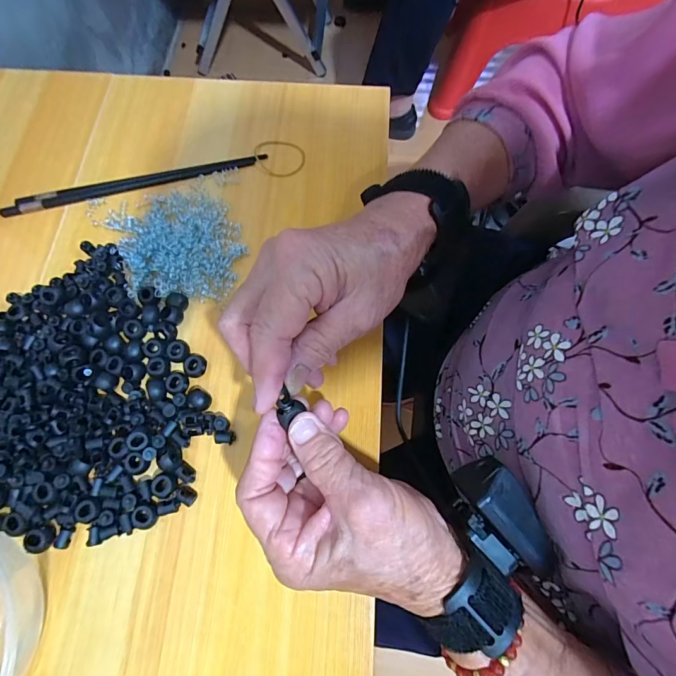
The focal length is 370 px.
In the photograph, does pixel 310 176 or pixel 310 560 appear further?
pixel 310 176

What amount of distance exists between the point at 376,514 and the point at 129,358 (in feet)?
0.711

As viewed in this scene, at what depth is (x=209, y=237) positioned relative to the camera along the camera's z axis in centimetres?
31.8

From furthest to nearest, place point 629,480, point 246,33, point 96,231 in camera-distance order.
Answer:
1. point 246,33
2. point 96,231
3. point 629,480

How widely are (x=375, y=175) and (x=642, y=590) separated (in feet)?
1.113

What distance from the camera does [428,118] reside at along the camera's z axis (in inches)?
40.93

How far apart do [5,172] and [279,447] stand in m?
0.401

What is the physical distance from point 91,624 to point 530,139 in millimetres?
442

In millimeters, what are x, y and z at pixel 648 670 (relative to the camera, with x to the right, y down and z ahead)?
(161, 174, 212)

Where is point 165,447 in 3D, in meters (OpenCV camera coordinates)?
(-0.126, 0.079, 0.263)

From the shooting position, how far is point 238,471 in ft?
0.883

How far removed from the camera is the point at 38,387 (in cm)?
26.4

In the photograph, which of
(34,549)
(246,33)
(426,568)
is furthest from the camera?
(246,33)

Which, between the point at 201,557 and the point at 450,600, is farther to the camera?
the point at 201,557

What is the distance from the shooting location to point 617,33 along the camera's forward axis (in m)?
0.244

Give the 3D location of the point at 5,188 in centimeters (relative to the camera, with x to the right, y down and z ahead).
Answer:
(-32.9, -14.8, 34.1)

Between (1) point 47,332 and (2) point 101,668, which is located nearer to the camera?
(2) point 101,668

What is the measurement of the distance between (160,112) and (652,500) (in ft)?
1.656

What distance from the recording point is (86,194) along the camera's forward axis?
13.04 inches

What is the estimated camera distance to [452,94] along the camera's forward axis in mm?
1016

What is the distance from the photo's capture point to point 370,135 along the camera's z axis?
14.87 inches

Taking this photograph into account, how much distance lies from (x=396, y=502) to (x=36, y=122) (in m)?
0.504

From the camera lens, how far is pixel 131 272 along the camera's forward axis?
302mm
